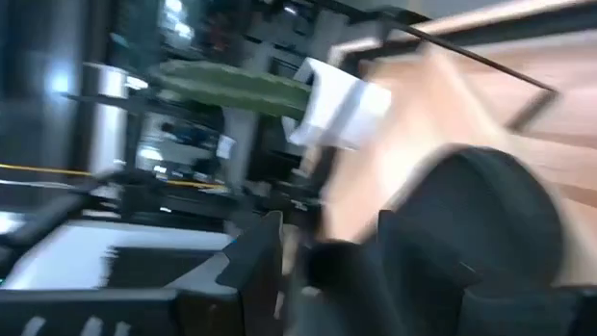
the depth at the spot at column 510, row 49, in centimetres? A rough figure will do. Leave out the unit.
33
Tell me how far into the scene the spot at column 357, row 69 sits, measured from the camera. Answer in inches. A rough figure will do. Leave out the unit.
26
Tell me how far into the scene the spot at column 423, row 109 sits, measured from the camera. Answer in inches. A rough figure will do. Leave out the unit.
17
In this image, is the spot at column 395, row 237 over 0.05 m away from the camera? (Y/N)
Y
